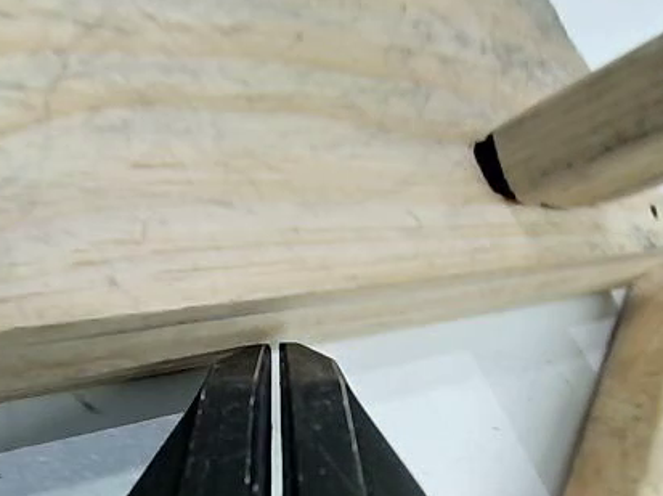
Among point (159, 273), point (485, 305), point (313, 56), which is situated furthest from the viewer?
point (485, 305)

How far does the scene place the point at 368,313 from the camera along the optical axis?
0.101 meters

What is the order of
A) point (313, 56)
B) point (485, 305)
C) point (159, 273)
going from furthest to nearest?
point (485, 305) → point (313, 56) → point (159, 273)

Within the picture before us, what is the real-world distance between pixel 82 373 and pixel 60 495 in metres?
0.021

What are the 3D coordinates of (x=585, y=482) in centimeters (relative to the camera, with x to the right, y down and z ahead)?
(6.3, 5.8, 12.1)

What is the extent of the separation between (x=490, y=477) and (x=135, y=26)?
120 mm

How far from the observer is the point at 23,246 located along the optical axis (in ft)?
0.207

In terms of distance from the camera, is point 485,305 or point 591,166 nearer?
point 591,166

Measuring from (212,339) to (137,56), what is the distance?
1.91 inches

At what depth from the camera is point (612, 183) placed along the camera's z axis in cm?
11.5

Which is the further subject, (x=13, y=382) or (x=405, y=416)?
(x=405, y=416)

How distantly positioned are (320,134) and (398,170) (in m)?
0.019

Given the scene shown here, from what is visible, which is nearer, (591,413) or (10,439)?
(10,439)

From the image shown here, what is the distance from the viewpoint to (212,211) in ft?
0.265

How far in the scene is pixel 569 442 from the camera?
134 millimetres

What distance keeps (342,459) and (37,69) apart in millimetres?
72

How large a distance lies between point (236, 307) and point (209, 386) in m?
0.013

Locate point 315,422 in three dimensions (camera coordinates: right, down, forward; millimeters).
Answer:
(-2, 24, 65)

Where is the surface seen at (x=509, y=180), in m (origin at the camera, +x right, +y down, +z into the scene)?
(0.040, -0.015, 0.121)

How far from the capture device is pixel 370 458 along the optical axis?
0.061 meters

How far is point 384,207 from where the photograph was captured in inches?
3.94

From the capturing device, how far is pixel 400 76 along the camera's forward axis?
0.122m

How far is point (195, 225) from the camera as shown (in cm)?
7.8
